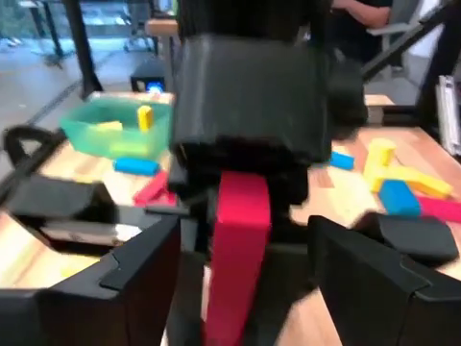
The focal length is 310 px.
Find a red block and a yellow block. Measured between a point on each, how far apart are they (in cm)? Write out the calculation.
Red block: pixel (241, 230), depth ≈ 8.7 cm
Yellow block: pixel (145, 111), depth ≈ 53.2 cm
Gap across the image ≈ 18.0 cm
Depth gap = 53.2 - 8.7 = 44.5 cm
Distance = sqrt(gap across the image^2 + depth gap^2) = sqrt(18.0^2 + 44.5^2) = 48.0 cm
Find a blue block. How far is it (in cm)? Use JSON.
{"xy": [398, 197], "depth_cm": 41.0}
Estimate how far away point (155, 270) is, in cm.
7.5
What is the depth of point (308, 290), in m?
0.134
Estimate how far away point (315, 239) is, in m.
0.098
